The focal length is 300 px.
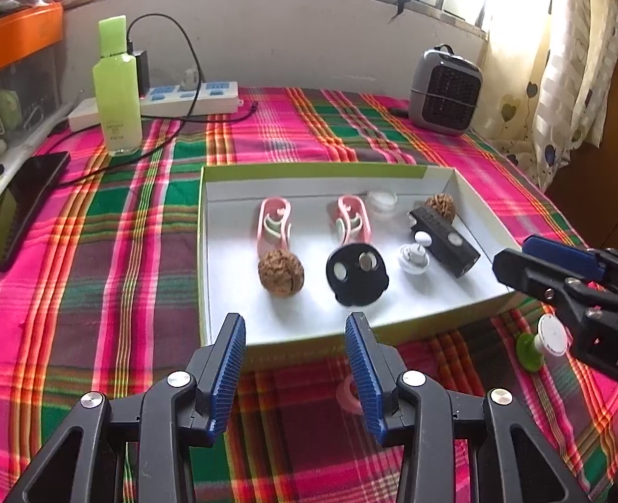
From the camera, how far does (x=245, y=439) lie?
0.13 meters

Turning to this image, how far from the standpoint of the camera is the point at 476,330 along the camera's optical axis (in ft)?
0.62

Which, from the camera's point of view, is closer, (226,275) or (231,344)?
(231,344)

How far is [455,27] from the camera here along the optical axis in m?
0.50

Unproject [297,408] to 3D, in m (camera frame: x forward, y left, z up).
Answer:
(0.143, 0.005, -0.082)

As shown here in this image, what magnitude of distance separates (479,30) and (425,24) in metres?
0.18

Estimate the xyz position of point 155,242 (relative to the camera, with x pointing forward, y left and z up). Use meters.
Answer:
(0.201, 0.112, 0.006)

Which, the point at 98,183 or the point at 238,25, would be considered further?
the point at 238,25

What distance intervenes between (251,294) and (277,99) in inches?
14.06

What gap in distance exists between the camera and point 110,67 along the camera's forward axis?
0.20m

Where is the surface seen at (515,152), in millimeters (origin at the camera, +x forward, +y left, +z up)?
(626, -545, 253)

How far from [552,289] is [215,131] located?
1.144 ft

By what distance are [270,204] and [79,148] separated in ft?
0.92

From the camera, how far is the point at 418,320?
5.93 inches

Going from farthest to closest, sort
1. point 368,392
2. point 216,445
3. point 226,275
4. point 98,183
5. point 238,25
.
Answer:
1. point 238,25
2. point 98,183
3. point 226,275
4. point 216,445
5. point 368,392

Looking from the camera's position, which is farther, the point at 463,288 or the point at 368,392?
the point at 463,288

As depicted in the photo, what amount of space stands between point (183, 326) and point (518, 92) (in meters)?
0.83

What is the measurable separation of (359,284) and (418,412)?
4.69 inches

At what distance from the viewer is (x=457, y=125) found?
0.42 metres

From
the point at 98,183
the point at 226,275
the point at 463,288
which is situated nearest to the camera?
the point at 226,275

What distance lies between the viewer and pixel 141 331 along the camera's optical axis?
0.508 feet

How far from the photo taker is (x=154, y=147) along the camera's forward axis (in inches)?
11.49

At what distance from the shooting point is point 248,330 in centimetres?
16.7
